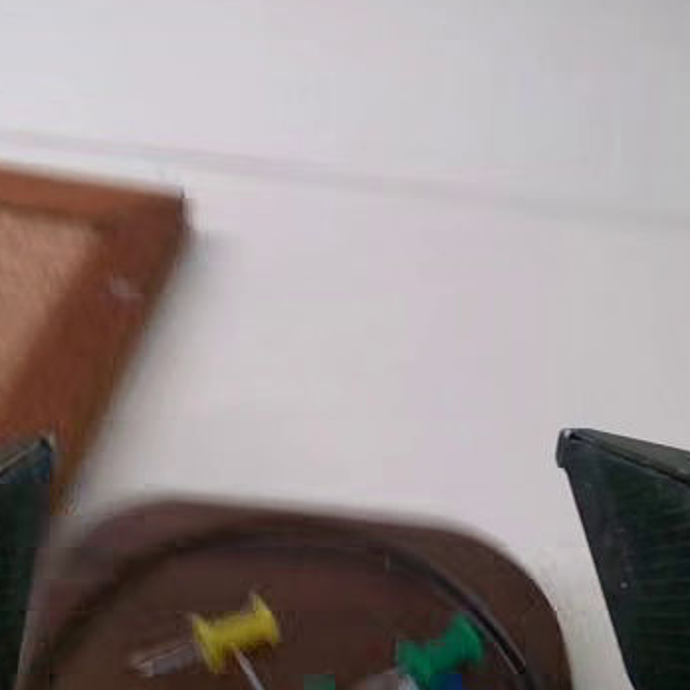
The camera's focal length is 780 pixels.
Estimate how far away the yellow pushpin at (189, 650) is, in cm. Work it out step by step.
Real span: about 2.5 cm
Edge pixels: (143, 674), (270, 611)
Span in pixels = sqrt((270 - 143)^2 + (674 - 611)^2) = 142 px
Depth = focal length * real span / span in pixels = 780 * 2.5 / 142 = 13.7 cm
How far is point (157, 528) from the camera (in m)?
0.15
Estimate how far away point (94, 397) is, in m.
0.17
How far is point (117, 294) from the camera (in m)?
0.19
